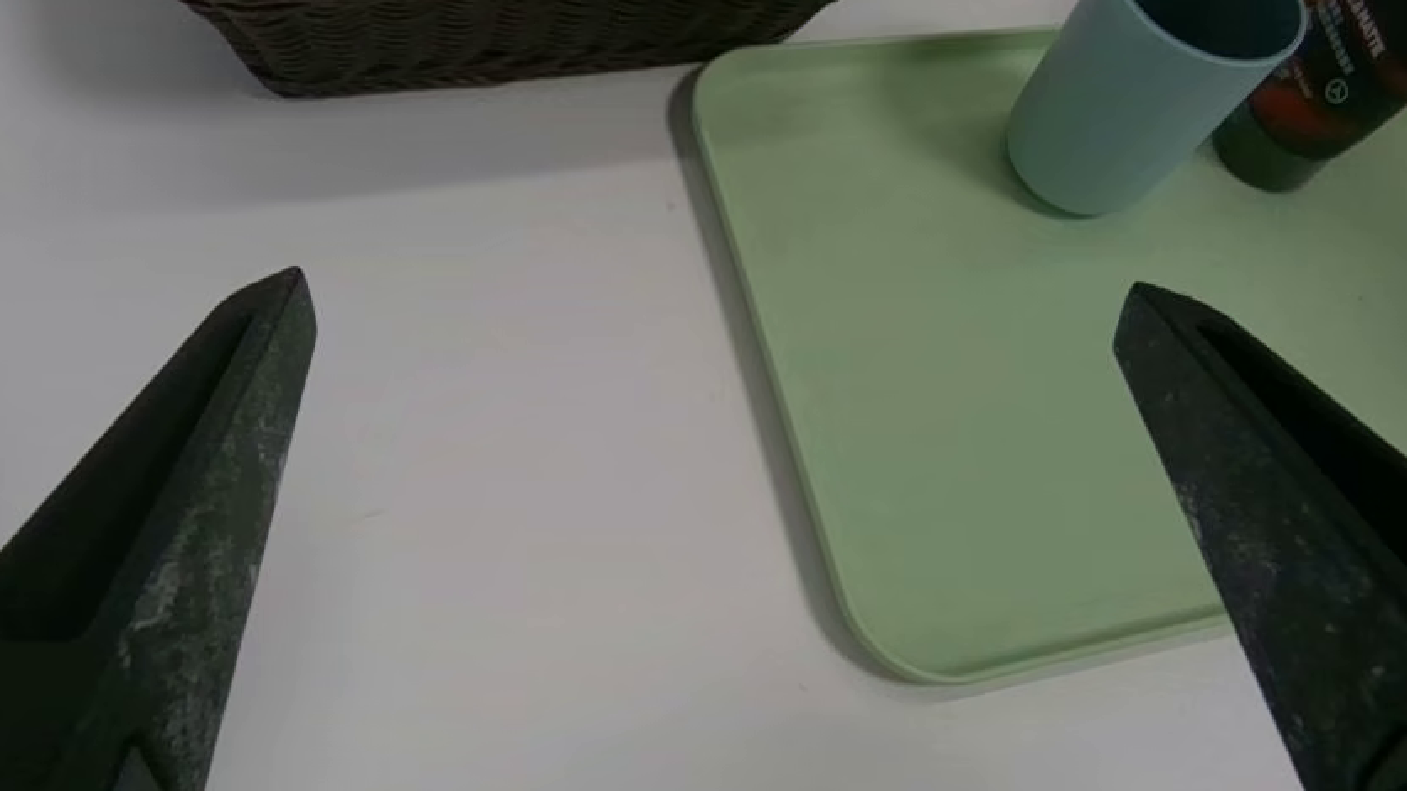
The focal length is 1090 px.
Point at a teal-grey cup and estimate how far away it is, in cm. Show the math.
Location: (1192, 10)
Opposite edges: (1079, 2), (1211, 130)
Size in the image = sqrt((1211 - 1079)^2 + (130 - 2)^2) = 184 px
Actual size: about 6.6 cm
Distance = focal length * actual size / size in the image = 1090 * 6.6 / 184 = 39.1 cm
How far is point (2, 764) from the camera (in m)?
0.065
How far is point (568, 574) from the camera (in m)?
0.356
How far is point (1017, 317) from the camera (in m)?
0.427
